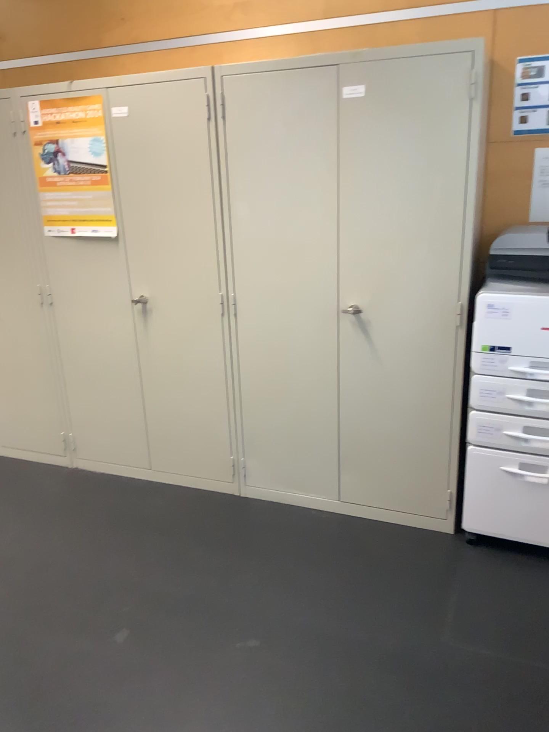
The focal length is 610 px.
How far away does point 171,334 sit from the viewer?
2.82 m

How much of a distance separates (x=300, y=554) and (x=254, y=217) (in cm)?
139

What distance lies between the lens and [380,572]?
235cm

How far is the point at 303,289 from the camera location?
252cm

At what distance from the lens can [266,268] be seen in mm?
2555

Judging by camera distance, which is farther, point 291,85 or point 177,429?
point 177,429

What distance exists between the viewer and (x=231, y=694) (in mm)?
1829

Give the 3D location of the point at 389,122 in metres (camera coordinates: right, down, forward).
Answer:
(0.42, -0.85, 2.20)

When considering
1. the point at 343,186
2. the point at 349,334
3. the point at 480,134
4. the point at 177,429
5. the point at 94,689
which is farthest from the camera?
the point at 177,429

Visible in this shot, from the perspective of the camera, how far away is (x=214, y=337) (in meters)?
2.74

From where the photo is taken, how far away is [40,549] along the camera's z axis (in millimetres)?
2580

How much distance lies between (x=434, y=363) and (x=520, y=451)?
0.45 m

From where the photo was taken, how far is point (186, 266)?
8.81 ft

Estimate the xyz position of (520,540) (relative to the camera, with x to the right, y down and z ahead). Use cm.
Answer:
(97, 72, 239)

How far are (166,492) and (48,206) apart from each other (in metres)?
1.48

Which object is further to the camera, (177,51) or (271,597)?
(177,51)

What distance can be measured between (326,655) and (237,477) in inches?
42.9

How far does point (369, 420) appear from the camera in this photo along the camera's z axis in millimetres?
2582

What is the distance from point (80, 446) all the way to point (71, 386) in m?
0.34

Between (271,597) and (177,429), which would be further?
(177,429)

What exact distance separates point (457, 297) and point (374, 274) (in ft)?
1.07

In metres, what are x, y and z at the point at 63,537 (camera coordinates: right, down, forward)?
(-0.92, 0.78, 2.65)

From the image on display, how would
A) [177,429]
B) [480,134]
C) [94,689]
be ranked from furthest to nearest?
[177,429]
[480,134]
[94,689]
